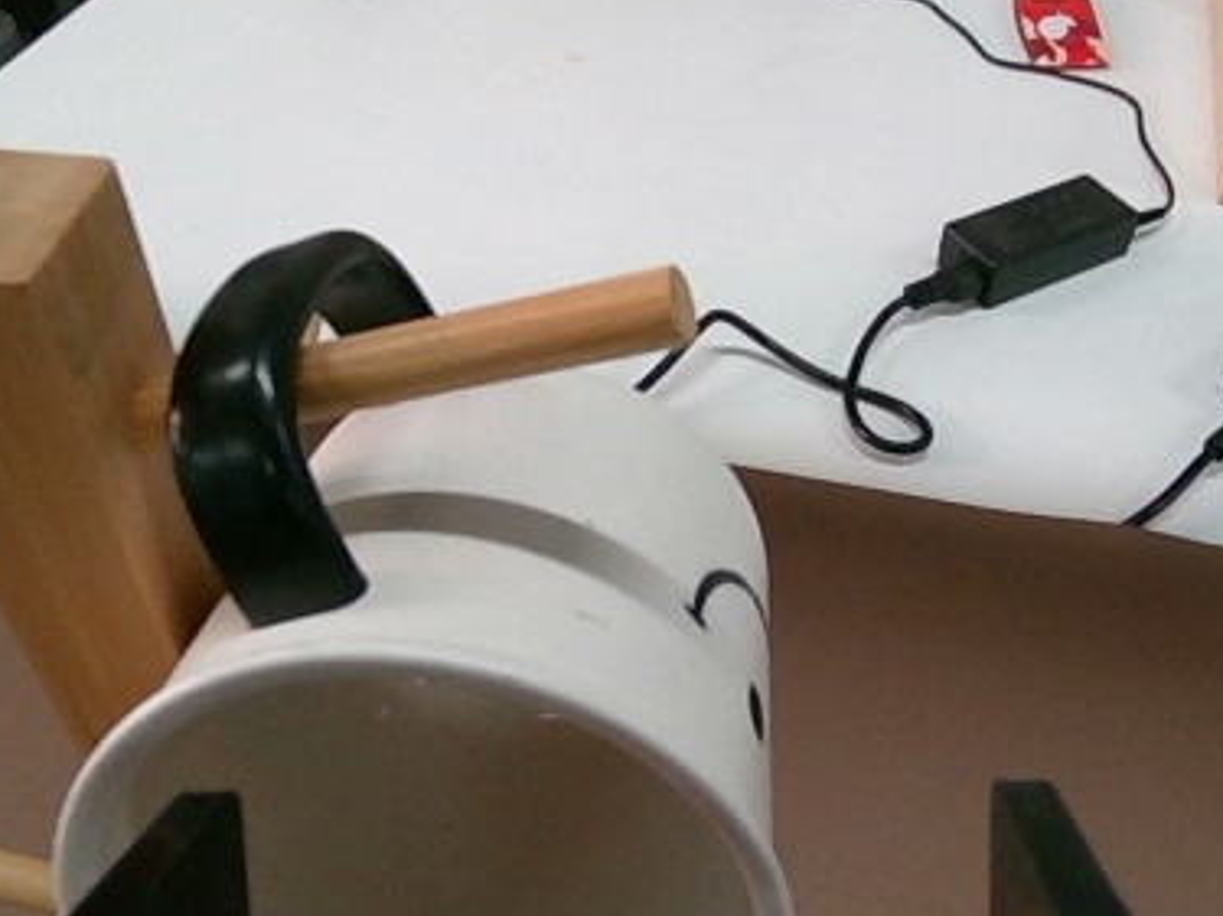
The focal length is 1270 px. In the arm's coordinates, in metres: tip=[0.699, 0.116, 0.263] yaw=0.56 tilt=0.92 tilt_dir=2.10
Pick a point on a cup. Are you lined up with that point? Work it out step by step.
Cup: at (494, 761)
Going straight down, the gripper lands at: (625, 814)
Error right in the image: about -0.023 m
Error up in the image: about 0.026 m
Image right, in the arm's axes = (cos(yaw), sin(yaw)) = (cos(0.56), sin(0.56)) = (0.847, 0.531)
Image up, in the arm's axes = (-sin(yaw), cos(yaw)) = (-0.531, 0.847)
Move = error right * image right + error up * image up = -0.023 * (0.847, 0.531) + 0.026 * (-0.531, 0.847) = (-0.033, 0.010) m
Target = tip + move = (0.699, 0.116) + (-0.033, 0.010) = (0.666, 0.126) m
Distance to move = sqrt((-0.033)^2 + 0.010^2) = 0.034 m
Lined up (within 0.02 m)? 0.034 >= 0.02, so no
